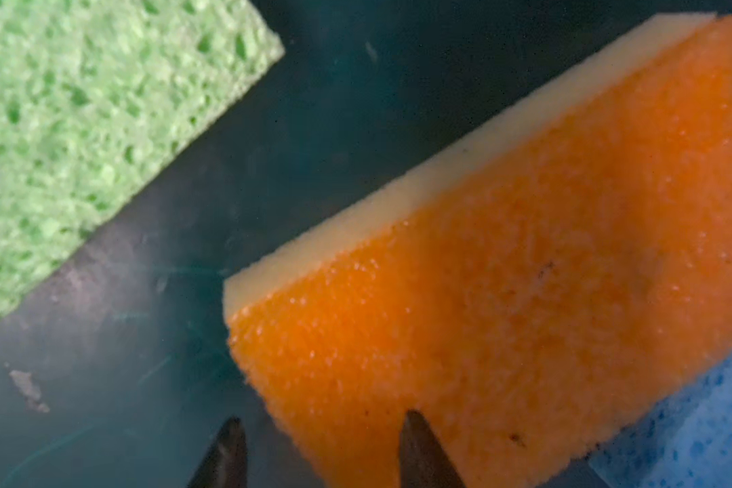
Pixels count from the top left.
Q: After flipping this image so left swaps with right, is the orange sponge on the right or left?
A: left
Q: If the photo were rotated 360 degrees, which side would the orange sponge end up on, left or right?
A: right
